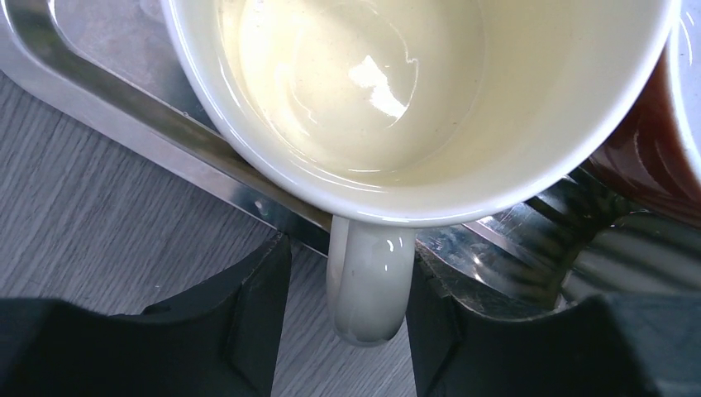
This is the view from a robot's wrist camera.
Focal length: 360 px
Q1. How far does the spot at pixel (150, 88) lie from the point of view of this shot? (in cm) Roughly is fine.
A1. 14 centimetres

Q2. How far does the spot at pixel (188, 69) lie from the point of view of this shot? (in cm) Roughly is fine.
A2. 6 centimetres

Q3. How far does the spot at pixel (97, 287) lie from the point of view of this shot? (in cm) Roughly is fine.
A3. 15 centimetres

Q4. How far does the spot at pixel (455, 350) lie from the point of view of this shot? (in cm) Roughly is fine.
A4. 7 centimetres

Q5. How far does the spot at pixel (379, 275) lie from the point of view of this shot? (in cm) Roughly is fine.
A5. 9 centimetres

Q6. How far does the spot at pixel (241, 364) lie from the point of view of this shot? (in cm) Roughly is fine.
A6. 8 centimetres

